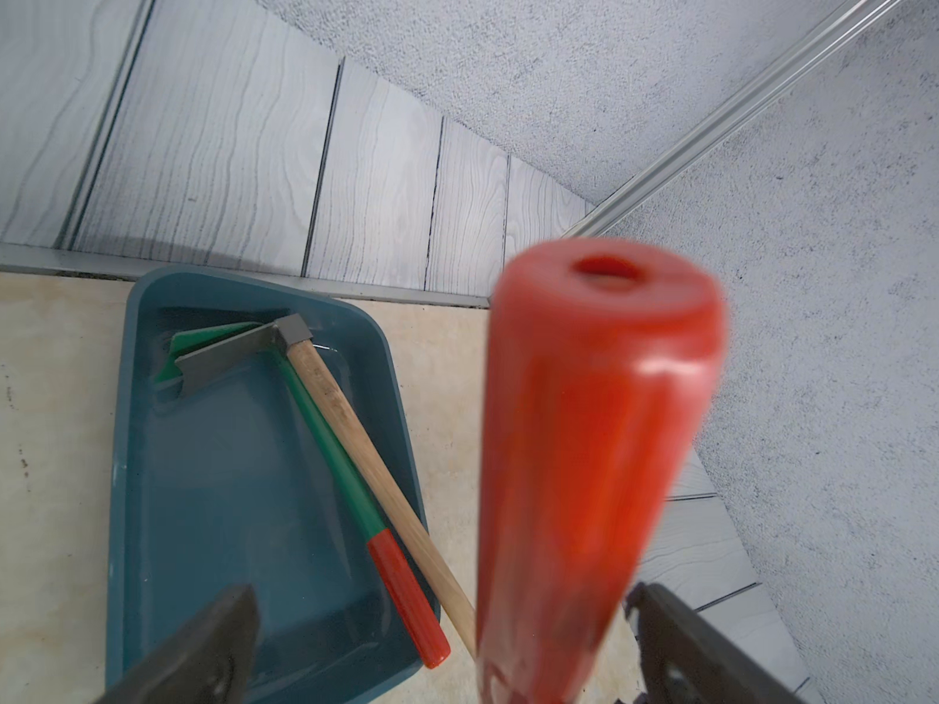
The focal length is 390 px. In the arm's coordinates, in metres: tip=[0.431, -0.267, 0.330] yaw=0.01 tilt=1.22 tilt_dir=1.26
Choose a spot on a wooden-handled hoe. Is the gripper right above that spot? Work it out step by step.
Wooden-handled hoe: at (375, 462)
Spot straight below the gripper: (163, 654)
Error right in the image ≈ 0.110 m
Error up in the image ≈ 0.139 m
Image right, in the arm's axes = (cos(yaw), sin(yaw)) = (cos(0.01), sin(0.01)) = (1.000, 0.010)
Image up, in the arm's axes = (-sin(yaw), cos(yaw)) = (-0.010, 1.000)
Move = error right · image right + error up · image up = 0.110 · (1.000, 0.010) + 0.139 · (-0.010, 1.000) = (0.109, 0.140) m
Target = tip + move = (0.431, -0.267) + (0.109, 0.140) = (0.540, -0.127) m
Distance to move = √(0.109² + 0.140²) = 0.177 m
Lined up (within 0.02 m)? 0.177 ≥ 0.02, so no
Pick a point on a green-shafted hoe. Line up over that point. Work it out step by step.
Green-shafted hoe: at (333, 450)
Spot straight below the gripper: (163, 654)
Error right in the image ≈ 0.077 m
Error up in the image ≈ 0.148 m
Image right, in the arm's axes = (cos(yaw), sin(yaw)) = (cos(0.01), sin(0.01)) = (1.000, 0.010)
Image up, in the arm's axes = (-sin(yaw), cos(yaw)) = (-0.010, 1.000)
Move = error right · image right + error up · image up = 0.077 · (1.000, 0.010) + 0.148 · (-0.010, 1.000) = (0.076, 0.149) m
Target = tip + move = (0.431, -0.267) + (0.076, 0.149) = (0.507, -0.118) m
Distance to move = √(0.076² + 0.149²) = 0.167 m
Lined up before the move (within 0.02 m)? 0.167 ≥ 0.02, so no
